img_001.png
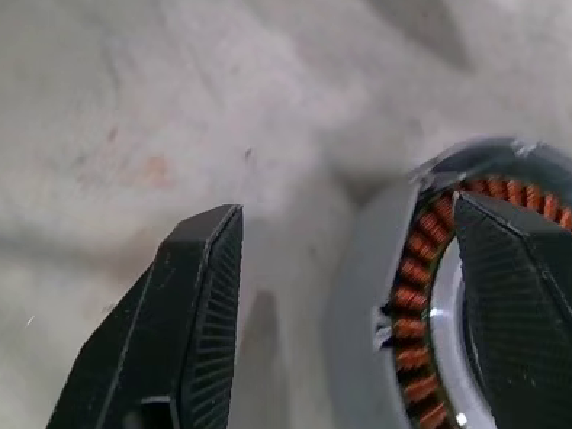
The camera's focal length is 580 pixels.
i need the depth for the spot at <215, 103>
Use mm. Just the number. 148
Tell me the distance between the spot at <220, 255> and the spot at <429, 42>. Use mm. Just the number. 135
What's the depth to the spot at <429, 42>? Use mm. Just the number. 188
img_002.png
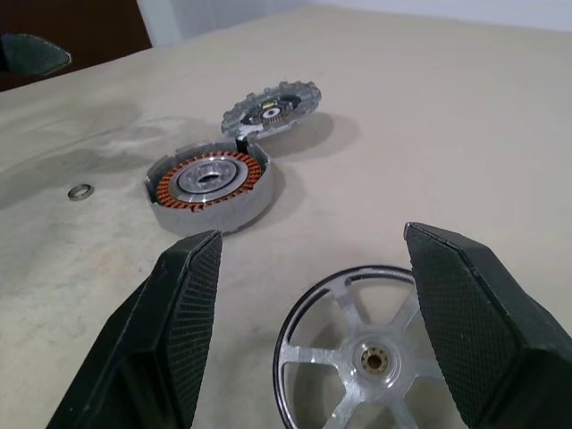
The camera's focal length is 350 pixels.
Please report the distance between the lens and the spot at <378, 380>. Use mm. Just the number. 131
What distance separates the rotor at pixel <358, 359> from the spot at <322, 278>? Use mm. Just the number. 55
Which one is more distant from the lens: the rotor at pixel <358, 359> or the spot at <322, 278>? spot at <322, 278>
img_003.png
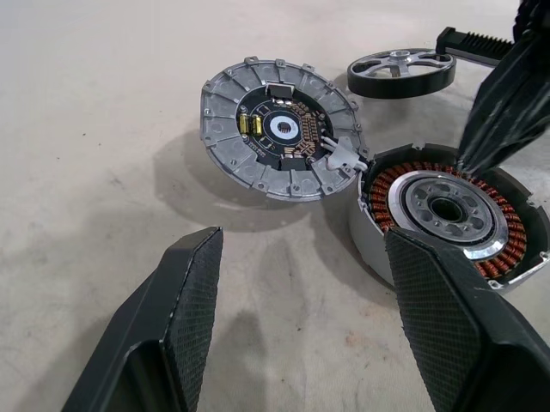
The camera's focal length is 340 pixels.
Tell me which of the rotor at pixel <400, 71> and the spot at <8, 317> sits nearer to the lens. spot at <8, 317>
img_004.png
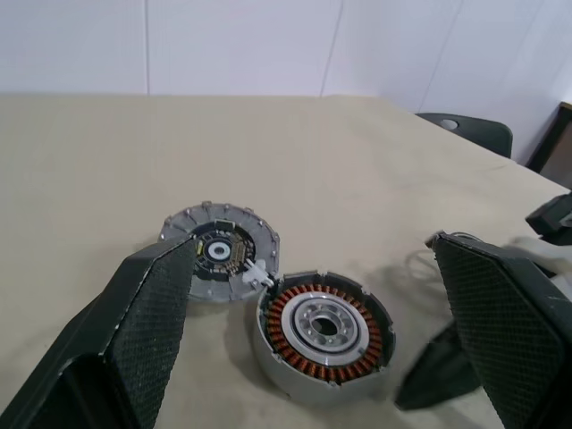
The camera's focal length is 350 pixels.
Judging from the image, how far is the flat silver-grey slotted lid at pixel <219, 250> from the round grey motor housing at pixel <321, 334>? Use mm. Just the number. 81
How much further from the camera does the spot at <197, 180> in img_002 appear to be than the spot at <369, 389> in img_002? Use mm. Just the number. 122
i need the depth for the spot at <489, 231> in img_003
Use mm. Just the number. 149
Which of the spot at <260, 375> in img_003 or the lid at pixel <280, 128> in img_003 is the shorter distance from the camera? spot at <260, 375> in img_003
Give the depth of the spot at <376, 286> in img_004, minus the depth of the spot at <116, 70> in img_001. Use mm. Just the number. 152
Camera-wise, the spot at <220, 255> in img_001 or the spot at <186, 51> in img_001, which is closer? spot at <220, 255> in img_001
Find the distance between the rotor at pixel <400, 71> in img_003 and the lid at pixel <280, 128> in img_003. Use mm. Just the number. 125
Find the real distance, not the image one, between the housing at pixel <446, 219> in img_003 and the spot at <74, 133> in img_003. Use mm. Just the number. 217
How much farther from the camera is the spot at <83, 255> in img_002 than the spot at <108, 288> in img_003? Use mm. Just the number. 103
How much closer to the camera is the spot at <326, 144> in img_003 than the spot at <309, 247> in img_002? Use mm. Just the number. 46
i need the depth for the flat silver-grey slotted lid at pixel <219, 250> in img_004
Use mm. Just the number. 222
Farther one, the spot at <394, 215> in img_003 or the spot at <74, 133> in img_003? spot at <74, 133> in img_003
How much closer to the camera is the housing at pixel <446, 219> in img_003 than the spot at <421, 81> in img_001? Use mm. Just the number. 27
